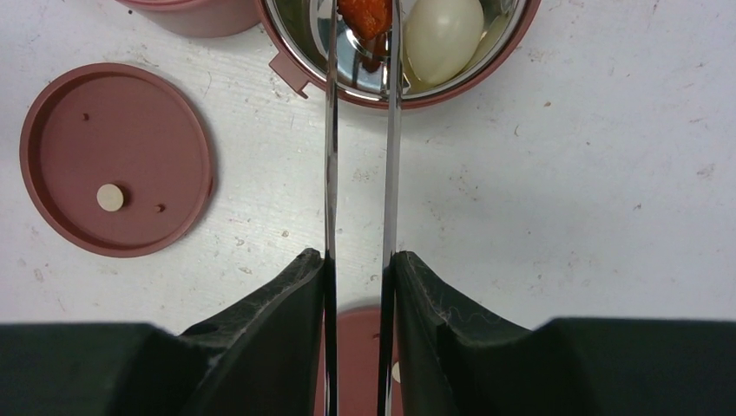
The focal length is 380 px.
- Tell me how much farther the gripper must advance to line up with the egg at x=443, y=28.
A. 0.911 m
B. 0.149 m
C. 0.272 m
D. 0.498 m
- B
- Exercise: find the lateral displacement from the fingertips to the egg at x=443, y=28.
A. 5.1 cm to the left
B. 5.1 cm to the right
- B
